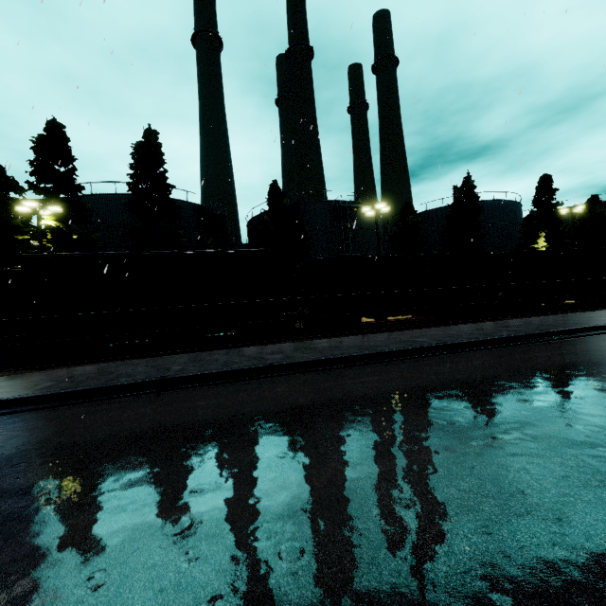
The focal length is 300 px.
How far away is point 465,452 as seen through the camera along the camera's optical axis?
3658mm

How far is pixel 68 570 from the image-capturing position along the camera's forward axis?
2.34 meters

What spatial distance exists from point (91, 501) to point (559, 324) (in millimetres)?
17344

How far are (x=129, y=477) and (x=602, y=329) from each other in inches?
649

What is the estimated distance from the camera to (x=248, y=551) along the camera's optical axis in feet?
7.85

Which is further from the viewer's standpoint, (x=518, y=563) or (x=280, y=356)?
(x=280, y=356)

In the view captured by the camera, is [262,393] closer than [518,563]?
No

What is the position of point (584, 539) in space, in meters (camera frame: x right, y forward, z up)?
(2.11, 2.27, -1.77)

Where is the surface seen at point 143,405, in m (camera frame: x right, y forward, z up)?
(-3.53, 6.70, -2.27)

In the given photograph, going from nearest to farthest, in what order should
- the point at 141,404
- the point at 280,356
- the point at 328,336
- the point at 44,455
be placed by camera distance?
the point at 44,455
the point at 141,404
the point at 280,356
the point at 328,336

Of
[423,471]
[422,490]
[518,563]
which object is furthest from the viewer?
[423,471]

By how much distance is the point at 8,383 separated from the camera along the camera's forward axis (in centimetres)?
959

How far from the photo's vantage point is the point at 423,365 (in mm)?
8508

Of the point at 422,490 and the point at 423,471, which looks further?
the point at 423,471

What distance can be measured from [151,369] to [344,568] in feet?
30.5

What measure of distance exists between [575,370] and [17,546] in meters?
9.64

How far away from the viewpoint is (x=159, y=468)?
3.84 metres

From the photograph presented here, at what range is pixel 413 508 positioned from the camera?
2736mm

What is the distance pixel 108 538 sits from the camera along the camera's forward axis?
8.73ft

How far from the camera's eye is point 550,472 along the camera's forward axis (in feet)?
10.2

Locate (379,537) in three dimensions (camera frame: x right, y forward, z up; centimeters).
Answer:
(61, 244, -188)

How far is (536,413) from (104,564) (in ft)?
18.5

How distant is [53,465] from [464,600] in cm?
500
